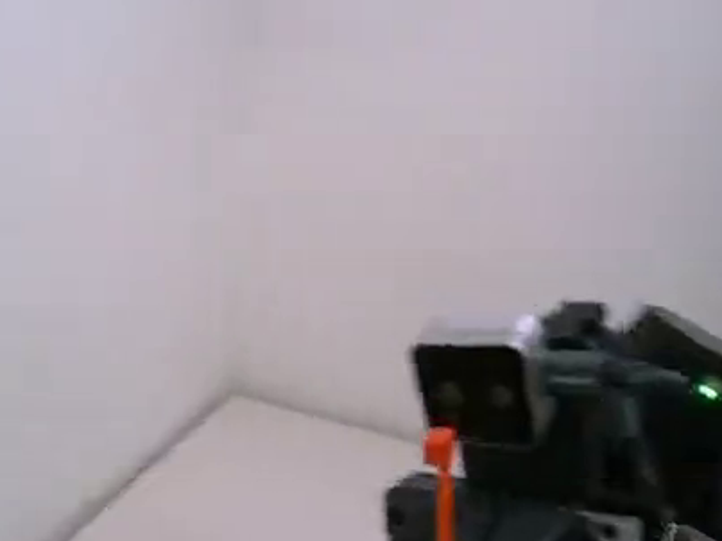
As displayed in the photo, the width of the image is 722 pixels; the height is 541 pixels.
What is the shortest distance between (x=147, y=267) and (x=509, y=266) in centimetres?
46.0

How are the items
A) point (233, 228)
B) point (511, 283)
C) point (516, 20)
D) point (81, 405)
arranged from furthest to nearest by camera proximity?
point (233, 228) > point (511, 283) > point (516, 20) > point (81, 405)

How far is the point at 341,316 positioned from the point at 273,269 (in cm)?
12.0

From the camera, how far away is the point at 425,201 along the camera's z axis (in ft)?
3.071

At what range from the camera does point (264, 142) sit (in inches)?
38.14

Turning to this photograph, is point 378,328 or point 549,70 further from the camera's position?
point 378,328

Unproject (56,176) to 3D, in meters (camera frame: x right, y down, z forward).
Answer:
(-0.286, -0.088, 0.646)

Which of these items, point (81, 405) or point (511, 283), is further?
point (511, 283)

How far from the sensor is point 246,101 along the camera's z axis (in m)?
0.959

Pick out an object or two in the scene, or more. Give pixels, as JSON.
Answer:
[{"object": "tie", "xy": [443, 529]}]

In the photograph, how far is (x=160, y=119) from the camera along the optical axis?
808mm

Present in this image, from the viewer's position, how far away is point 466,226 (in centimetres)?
93.0

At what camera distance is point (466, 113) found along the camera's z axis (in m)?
0.897

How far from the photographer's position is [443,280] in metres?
0.955

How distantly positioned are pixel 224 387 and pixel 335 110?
1.498 feet

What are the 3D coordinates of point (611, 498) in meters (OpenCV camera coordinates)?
(0.087, 0.080, 0.243)

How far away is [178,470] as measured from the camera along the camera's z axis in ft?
2.793

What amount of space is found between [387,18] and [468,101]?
0.144 metres
